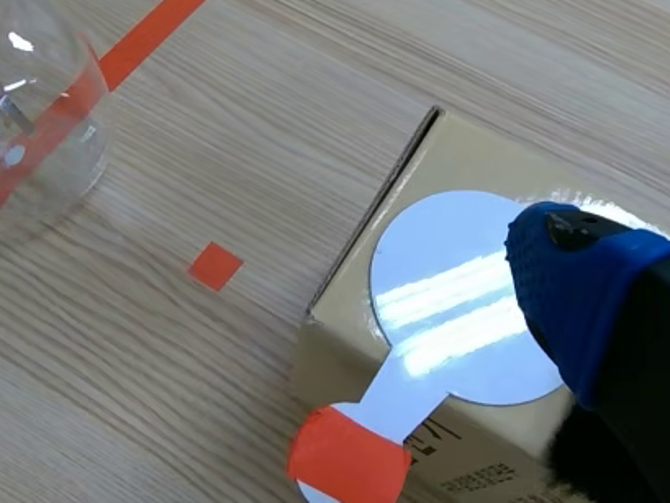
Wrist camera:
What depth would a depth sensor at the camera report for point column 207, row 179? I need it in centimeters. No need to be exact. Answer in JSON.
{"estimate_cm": 32}
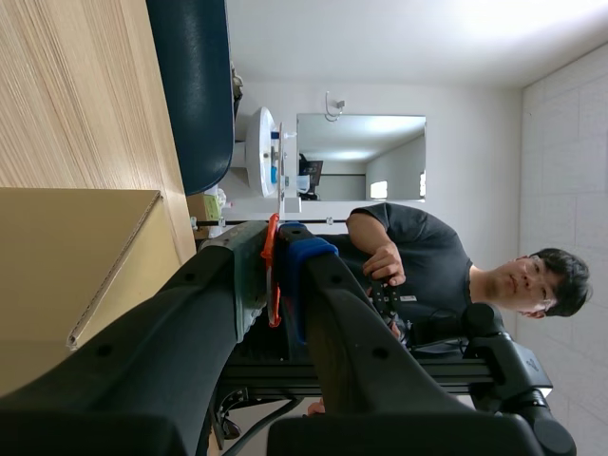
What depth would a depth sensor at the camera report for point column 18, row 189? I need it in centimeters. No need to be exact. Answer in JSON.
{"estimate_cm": 19}
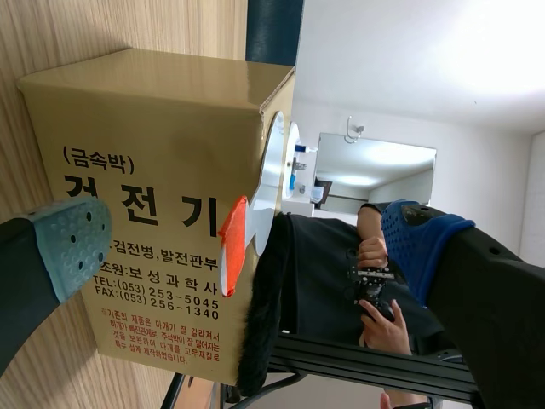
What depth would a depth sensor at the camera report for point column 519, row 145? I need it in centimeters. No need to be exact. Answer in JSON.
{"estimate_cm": 261}
